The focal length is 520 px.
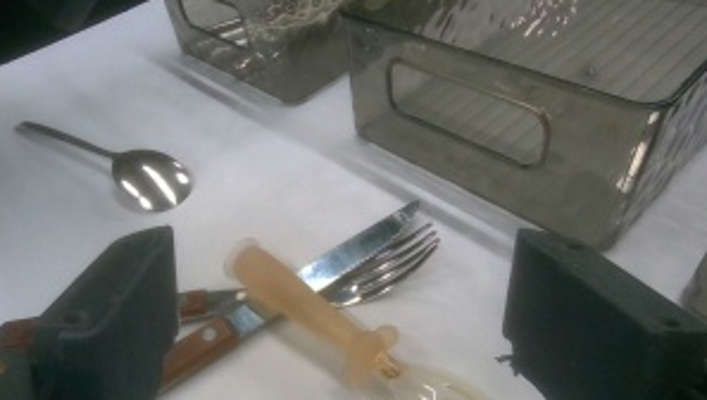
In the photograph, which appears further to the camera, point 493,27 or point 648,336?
point 493,27

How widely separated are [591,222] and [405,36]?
112 millimetres

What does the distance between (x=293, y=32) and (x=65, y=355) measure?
11.05 inches

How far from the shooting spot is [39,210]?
290 millimetres

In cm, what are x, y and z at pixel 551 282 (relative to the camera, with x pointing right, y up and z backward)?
(3.2, -1.3, -8.7)

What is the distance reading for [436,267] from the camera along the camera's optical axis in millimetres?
237

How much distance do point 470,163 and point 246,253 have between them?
0.114m

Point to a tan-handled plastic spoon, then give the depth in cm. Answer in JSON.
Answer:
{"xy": [315, 317], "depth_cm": 20.2}

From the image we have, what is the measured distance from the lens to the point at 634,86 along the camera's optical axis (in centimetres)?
32.0

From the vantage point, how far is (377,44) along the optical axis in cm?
25.3

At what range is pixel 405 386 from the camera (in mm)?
186

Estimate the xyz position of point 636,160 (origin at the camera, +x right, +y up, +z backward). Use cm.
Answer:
(10.2, 1.4, -20.2)

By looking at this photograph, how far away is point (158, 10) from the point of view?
0.490 meters

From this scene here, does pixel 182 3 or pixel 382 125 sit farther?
pixel 182 3

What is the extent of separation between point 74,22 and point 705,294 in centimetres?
28.4

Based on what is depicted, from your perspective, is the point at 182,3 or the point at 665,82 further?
the point at 182,3

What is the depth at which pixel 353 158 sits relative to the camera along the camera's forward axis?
30.0 cm

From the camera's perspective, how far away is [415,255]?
0.790 ft
